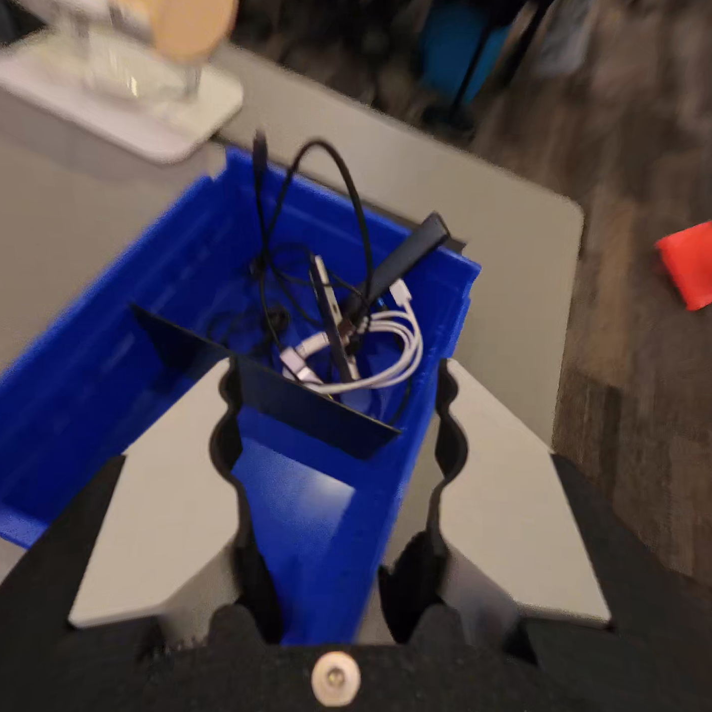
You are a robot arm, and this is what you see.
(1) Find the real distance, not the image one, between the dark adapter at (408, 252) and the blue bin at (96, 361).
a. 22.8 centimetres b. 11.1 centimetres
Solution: a.
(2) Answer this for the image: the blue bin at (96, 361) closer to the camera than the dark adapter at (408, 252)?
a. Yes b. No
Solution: a.
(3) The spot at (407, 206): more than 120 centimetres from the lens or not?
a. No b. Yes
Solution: a.
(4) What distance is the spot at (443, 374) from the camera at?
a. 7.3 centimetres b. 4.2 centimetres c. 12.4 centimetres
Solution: c.
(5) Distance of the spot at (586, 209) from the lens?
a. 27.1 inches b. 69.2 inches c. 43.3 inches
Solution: b.
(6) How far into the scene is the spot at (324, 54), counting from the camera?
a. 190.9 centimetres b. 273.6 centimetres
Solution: a.
